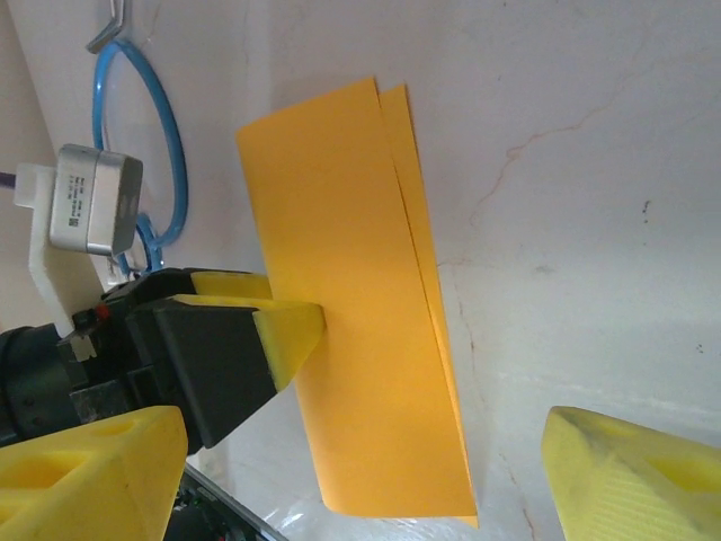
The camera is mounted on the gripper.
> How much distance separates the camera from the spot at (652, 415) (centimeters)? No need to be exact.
13 cm from the camera.
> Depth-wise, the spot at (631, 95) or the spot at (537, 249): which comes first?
the spot at (631, 95)
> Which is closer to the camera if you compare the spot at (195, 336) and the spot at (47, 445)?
The spot at (47, 445) is closer.
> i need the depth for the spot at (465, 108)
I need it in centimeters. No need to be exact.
Estimated at 15 cm.
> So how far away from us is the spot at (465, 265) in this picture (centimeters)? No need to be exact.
It's roughly 17 cm from the lens.
